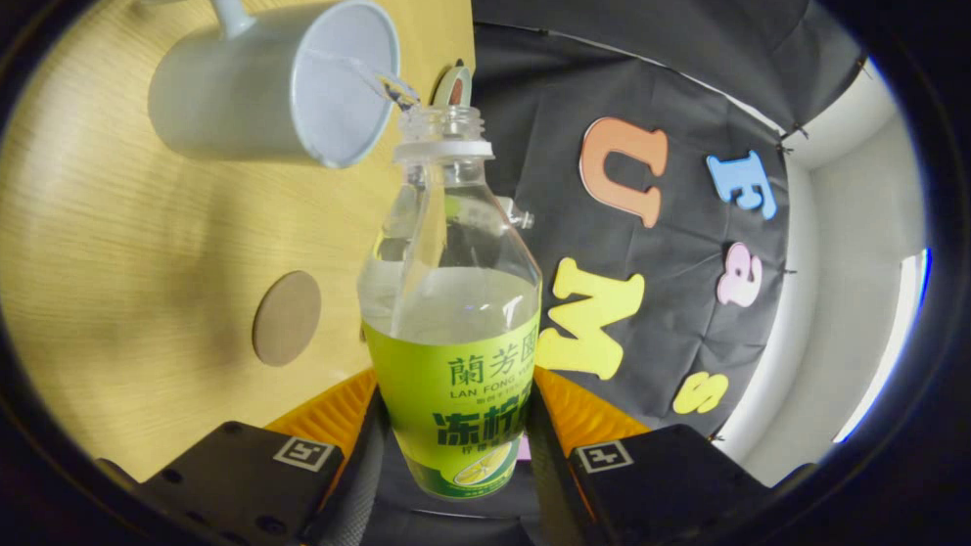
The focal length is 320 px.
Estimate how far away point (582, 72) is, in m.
0.733
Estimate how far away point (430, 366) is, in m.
0.086
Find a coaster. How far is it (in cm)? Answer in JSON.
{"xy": [287, 317], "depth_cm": 30.5}
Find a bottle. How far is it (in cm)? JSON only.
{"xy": [453, 315], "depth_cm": 8.6}
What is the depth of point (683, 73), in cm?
70.4
